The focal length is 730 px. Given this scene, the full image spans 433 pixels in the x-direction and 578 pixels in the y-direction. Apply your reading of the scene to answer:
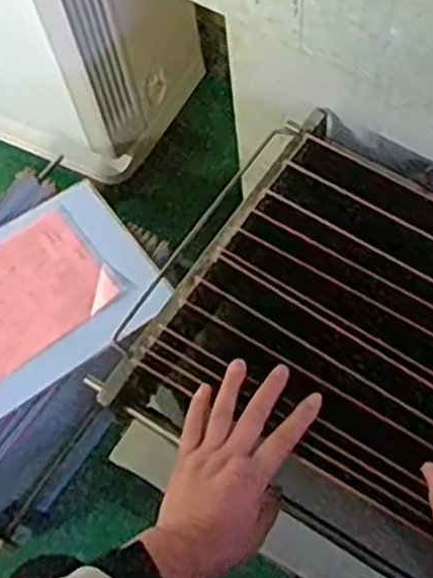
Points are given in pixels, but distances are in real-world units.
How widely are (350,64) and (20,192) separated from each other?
81.7cm

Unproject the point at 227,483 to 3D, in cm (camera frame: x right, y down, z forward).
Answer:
(1.3, 16.4, 66.1)

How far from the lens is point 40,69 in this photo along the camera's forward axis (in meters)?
1.861

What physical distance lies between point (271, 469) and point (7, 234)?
88.0cm

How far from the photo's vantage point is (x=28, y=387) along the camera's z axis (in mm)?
1270

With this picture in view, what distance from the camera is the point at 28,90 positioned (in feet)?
6.220

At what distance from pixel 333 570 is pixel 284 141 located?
51.8 centimetres

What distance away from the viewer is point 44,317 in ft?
4.355

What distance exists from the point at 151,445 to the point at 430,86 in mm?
571

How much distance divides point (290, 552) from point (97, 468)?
670mm

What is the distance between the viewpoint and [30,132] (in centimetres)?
192.0

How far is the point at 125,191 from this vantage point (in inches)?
76.47

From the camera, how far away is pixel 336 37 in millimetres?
792

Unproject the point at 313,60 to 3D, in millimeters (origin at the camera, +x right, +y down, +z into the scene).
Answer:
(116, -278, 855)

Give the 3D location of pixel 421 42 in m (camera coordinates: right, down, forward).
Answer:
(0.210, -0.255, 0.710)

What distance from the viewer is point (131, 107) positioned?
5.457 feet

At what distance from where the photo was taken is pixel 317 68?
0.865m
